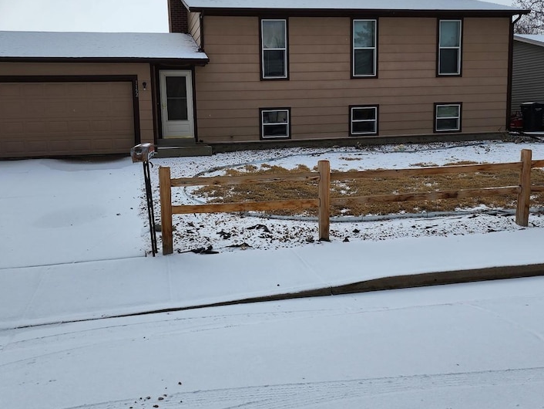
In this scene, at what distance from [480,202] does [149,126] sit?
8838 millimetres

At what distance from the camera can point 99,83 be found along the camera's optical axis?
41.9 feet

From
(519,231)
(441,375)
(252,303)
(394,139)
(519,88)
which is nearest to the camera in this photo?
(441,375)

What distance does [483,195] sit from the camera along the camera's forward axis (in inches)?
242

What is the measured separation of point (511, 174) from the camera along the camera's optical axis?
31.9 ft

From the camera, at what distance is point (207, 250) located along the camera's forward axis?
5.55 metres

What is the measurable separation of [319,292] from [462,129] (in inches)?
523

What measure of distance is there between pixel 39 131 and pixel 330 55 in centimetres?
859

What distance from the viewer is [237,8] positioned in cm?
1334

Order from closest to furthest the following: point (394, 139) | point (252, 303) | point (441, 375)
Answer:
1. point (441, 375)
2. point (252, 303)
3. point (394, 139)

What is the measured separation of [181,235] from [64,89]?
28.1ft

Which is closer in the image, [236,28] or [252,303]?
[252,303]

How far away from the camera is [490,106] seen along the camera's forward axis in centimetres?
1617

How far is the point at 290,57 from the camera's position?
558 inches

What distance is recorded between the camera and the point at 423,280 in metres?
4.85

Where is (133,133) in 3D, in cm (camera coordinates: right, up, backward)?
(-382, 195, -1315)

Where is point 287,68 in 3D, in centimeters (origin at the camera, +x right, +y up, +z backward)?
(46, 403, -1423)

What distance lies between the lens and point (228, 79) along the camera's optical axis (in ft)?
45.5

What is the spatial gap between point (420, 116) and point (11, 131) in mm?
12054

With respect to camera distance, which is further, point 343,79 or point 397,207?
point 343,79

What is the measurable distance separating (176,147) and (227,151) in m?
1.60

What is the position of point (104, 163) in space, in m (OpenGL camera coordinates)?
(-4.03, 0.99, -11.44)
